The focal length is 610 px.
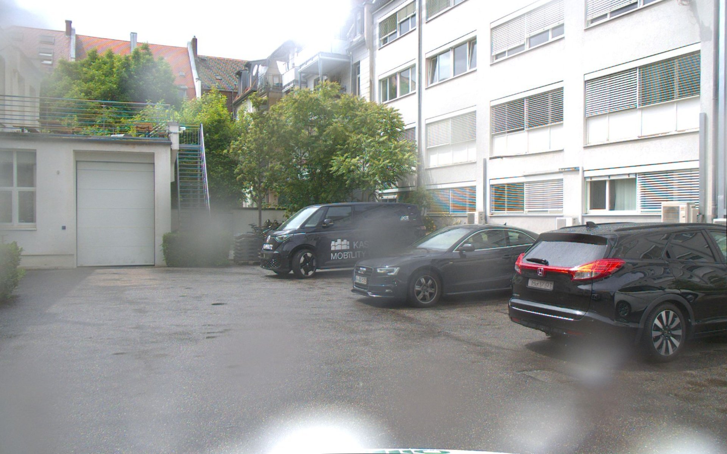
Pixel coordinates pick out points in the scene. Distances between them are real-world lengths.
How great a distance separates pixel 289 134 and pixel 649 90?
15.5 metres

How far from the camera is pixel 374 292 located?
10761mm

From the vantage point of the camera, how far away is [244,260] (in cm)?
1979

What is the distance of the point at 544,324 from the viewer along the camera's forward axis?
678 cm

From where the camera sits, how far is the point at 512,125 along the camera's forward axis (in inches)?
948

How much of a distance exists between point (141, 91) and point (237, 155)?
25.0 m

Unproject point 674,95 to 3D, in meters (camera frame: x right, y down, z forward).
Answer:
(8.76, -3.50, 17.54)

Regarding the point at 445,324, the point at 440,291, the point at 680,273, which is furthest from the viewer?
the point at 440,291

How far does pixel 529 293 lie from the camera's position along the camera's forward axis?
22.9ft

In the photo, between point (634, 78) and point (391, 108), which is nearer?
point (634, 78)

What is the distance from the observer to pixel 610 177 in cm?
1968

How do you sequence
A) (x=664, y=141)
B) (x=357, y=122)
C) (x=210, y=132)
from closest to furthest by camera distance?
(x=664, y=141) → (x=357, y=122) → (x=210, y=132)

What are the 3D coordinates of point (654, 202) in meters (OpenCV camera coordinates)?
(8.46, -0.58, 18.17)

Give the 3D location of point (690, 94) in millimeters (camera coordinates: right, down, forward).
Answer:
(8999, -3462, 17168)

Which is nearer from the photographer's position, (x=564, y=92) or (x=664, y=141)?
(x=664, y=141)

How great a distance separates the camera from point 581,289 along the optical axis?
6.55 m

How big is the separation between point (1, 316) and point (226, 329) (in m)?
3.74

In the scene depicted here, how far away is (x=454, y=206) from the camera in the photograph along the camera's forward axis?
28.2 metres

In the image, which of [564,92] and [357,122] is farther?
[357,122]

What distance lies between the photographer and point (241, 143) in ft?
88.9

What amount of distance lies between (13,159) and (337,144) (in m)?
13.4

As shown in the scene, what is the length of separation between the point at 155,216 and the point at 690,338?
57.0 feet

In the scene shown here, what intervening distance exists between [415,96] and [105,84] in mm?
27825
